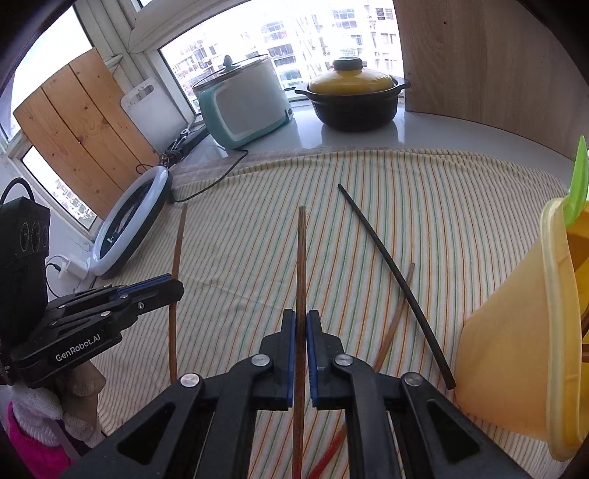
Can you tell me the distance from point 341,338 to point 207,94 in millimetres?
396

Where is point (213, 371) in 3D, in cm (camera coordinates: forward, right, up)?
(18.8, -8.0, -11.2)

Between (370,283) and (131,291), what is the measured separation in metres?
0.20

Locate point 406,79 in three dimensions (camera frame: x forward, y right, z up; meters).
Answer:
(0.284, 0.204, 0.326)

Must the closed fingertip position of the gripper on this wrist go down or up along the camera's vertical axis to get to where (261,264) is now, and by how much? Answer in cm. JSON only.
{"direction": "up", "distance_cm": 2.7}

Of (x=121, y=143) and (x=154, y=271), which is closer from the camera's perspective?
(x=154, y=271)

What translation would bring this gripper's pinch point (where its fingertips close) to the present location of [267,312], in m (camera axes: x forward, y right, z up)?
(0.079, -0.028, -0.017)

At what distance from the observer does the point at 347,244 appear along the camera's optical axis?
0.729ft

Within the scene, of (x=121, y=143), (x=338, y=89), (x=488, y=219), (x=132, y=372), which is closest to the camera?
(x=488, y=219)

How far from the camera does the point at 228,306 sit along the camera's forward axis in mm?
222

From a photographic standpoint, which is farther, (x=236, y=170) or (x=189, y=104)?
(x=189, y=104)

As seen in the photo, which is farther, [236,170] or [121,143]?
[121,143]

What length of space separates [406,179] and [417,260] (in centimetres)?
11.4

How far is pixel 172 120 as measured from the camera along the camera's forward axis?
0.51 metres

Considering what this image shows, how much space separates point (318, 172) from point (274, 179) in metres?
0.06

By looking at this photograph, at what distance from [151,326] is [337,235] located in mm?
251

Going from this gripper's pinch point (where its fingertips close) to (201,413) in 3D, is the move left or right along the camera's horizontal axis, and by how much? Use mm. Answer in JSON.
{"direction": "left", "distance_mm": 34}

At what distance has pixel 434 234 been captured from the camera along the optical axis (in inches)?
7.84

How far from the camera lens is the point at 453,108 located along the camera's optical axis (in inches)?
11.37

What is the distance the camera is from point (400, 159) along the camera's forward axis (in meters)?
0.26

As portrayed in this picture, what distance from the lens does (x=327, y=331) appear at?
184 millimetres

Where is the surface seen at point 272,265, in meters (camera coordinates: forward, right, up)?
(0.234, -0.024, -0.010)

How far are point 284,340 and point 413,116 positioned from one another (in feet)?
1.45

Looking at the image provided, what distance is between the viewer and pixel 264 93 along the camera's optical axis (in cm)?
32.8

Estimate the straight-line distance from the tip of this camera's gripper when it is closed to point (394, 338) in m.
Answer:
0.09

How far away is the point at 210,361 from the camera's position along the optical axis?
0.20m

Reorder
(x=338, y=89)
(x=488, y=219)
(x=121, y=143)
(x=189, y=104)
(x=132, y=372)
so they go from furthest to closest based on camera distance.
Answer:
1. (x=189, y=104)
2. (x=121, y=143)
3. (x=338, y=89)
4. (x=132, y=372)
5. (x=488, y=219)
